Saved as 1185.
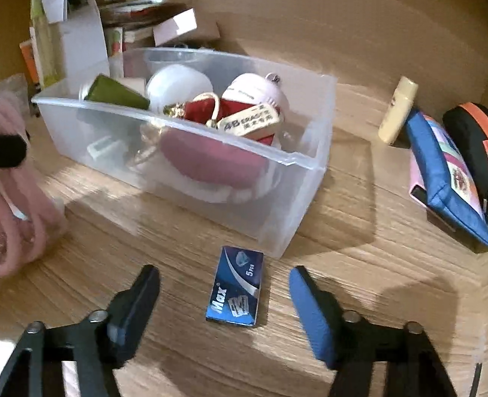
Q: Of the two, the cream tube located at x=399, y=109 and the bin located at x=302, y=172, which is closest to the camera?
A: bin
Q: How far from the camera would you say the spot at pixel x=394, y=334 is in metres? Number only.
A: 0.063
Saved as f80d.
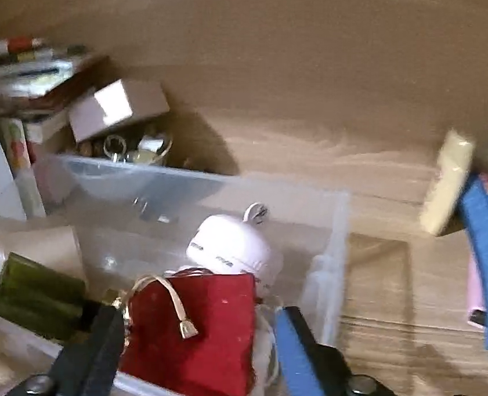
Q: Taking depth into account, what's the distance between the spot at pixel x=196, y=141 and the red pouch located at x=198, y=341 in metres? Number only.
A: 0.247
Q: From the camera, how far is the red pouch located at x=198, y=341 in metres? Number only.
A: 0.167
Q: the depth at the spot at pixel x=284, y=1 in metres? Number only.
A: 0.276
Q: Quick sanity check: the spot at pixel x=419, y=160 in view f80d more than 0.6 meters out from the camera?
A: no
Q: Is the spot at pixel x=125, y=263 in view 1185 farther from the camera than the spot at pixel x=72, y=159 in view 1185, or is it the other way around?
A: spot at pixel x=72, y=159 in view 1185
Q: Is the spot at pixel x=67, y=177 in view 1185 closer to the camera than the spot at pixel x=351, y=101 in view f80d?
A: yes
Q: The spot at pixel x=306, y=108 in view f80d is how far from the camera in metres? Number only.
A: 0.330
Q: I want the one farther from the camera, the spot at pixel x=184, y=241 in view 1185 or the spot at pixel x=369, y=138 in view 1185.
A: spot at pixel x=369, y=138 in view 1185
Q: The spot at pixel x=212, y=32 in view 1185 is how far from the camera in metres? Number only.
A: 0.279
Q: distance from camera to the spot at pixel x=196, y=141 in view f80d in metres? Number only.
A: 0.374
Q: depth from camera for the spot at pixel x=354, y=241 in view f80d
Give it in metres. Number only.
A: 0.310
